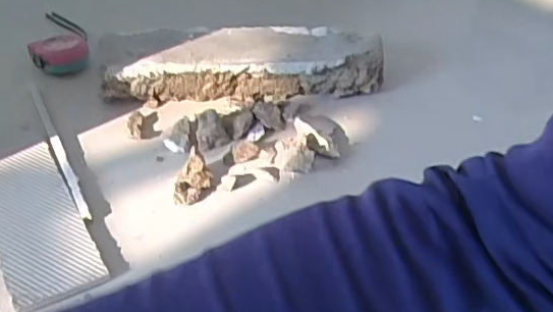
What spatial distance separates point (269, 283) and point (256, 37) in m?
0.567

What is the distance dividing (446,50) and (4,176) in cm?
70.0

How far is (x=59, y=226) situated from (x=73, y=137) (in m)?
0.149

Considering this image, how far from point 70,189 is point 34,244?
0.247 feet

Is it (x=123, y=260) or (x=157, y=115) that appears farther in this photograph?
(x=157, y=115)

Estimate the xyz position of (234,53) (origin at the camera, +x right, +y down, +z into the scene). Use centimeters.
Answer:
(-5.1, -12.4, 72.4)

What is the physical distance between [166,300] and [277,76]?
0.519m

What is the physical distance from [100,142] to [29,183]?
97 mm

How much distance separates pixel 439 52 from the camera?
0.970m

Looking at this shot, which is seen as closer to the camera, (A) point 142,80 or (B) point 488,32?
(A) point 142,80

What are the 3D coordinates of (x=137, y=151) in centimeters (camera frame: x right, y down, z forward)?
(-15.7, -0.5, 67.6)

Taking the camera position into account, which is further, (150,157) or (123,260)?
(150,157)

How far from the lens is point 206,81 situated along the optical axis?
2.372 ft

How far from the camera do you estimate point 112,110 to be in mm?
741

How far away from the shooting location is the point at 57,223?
1.885ft

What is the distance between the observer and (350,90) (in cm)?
76.6

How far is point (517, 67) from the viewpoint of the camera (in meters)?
1.011

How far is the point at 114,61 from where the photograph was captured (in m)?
0.735

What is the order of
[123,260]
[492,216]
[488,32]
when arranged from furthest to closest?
[488,32], [123,260], [492,216]

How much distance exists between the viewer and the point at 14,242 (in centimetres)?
55.3

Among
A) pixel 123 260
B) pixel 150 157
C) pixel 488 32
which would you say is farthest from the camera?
pixel 488 32

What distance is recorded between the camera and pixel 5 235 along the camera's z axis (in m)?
0.558

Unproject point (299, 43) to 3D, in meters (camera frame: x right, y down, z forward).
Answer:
(0.029, -0.141, 0.752)
